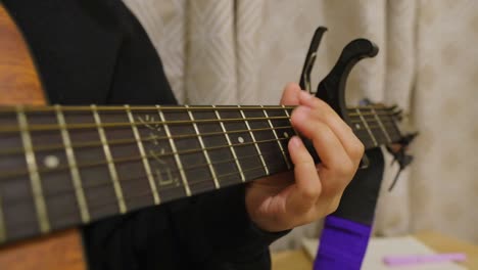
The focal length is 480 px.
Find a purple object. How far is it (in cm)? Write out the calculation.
Pixel: (423, 259)
Edges: (383, 260), (466, 256)
Span in the image = sqrt((466 - 383)^2 + (260 - 256)^2) = 83 px
True span: about 12.5 cm
Depth = focal length * true span / span in the image = 480 * 12.5 / 83 = 72.3 cm
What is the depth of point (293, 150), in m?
0.46
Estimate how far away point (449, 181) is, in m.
0.90
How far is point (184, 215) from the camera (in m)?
0.53
